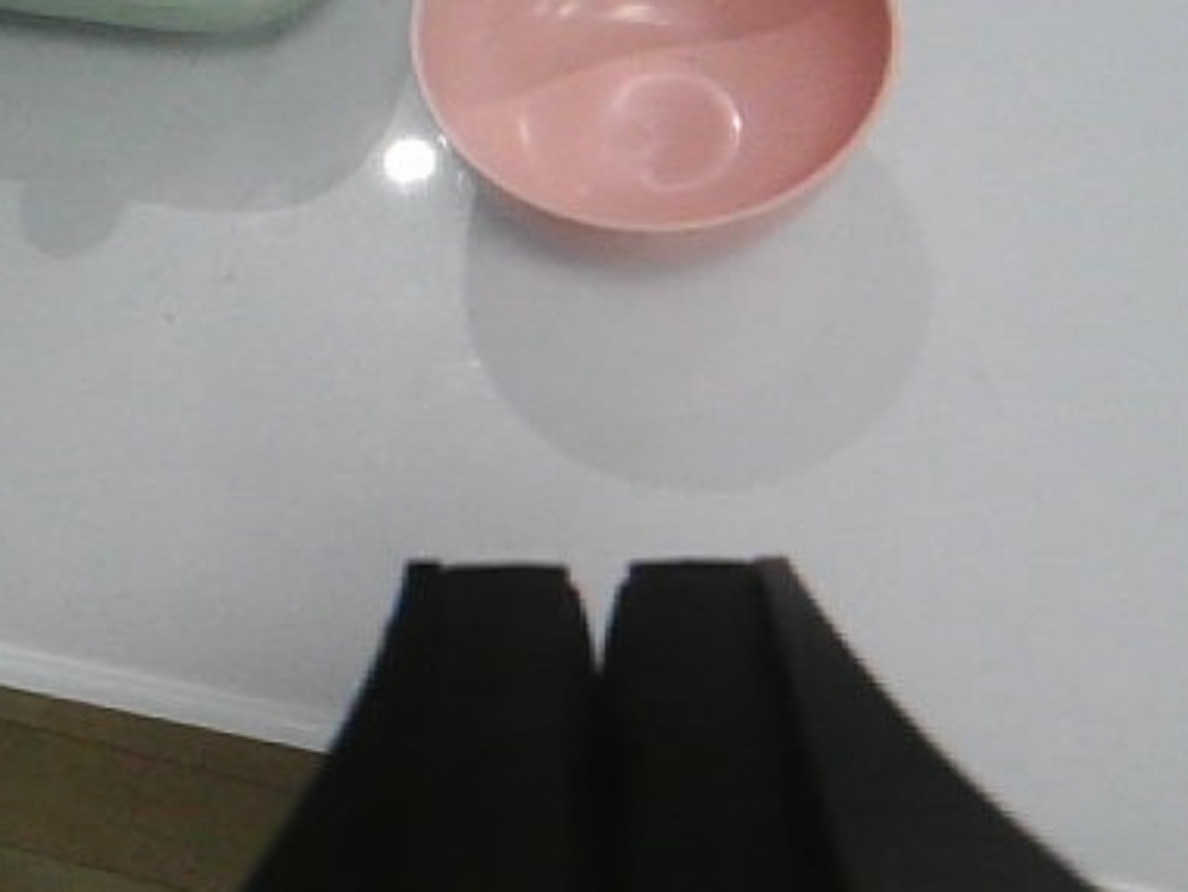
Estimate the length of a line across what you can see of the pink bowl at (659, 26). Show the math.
Real size ≈ 13.2 cm
Opposite edges: (413, 35), (896, 35)
Size in pixels = 896 − 413 = 483 px
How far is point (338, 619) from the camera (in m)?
0.40
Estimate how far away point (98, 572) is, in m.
0.41
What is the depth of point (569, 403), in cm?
43.2
